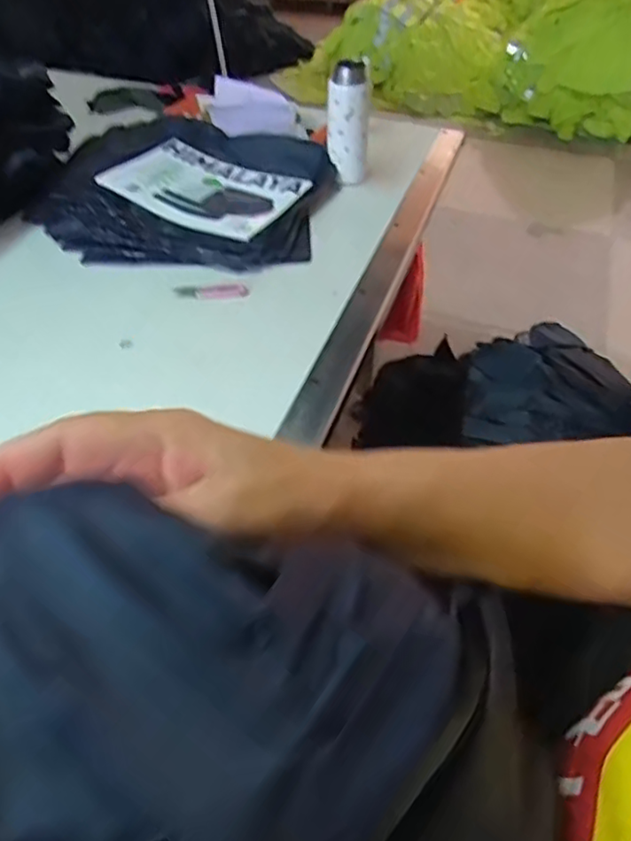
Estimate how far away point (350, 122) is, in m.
1.017
